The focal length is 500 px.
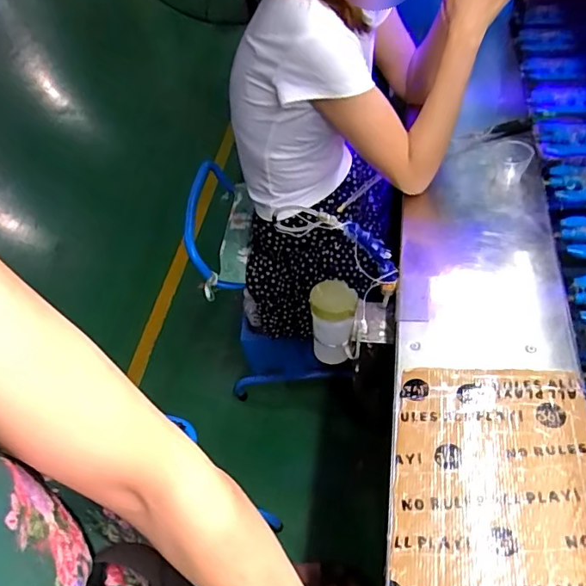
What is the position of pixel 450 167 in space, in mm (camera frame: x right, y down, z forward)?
(308, -235, 1001)

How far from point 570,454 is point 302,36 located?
0.691m

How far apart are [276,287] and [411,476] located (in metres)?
0.643

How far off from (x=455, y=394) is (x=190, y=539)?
424 mm

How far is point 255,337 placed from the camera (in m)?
1.413

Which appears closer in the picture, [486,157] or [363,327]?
[363,327]

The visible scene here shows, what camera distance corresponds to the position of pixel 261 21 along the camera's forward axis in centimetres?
85.4

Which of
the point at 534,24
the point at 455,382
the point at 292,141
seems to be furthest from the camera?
the point at 534,24

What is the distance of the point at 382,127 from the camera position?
2.784ft

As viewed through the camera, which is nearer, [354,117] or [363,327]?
[363,327]

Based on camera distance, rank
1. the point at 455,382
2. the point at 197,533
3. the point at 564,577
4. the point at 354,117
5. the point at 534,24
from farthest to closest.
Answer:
the point at 534,24 → the point at 354,117 → the point at 455,382 → the point at 564,577 → the point at 197,533

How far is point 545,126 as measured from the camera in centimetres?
109.2

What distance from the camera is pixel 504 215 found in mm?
892

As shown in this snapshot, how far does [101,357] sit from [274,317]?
2.902ft

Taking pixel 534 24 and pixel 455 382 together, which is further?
pixel 534 24

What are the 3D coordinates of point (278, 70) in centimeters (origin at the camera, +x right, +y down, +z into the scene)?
(-1.9, -34.3, 85.3)

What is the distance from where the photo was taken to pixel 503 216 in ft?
2.924

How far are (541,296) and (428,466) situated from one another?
1.082 ft

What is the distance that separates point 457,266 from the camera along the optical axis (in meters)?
0.812

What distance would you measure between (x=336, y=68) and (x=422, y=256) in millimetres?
320

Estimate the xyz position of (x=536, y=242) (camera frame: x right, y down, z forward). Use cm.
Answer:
(39.9, -7.8, 81.9)

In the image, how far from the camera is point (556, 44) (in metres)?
1.442

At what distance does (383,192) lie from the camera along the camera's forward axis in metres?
1.198
